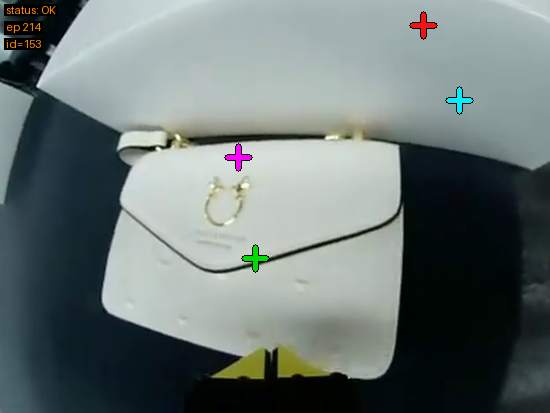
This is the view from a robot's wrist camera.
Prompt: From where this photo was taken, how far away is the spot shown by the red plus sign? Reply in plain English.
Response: Around 3.6 inches.

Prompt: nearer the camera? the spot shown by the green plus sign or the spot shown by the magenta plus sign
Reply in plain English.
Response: It looks like the spot shown by the green plus sign is nearer.

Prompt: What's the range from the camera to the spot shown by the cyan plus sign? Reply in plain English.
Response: Roughly 5.2 inches.

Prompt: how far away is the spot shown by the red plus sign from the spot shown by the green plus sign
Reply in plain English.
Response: Roughly 5.5 inches in a straight line.

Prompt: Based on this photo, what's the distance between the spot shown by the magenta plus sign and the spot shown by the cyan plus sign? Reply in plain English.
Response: About 5.5 inches.

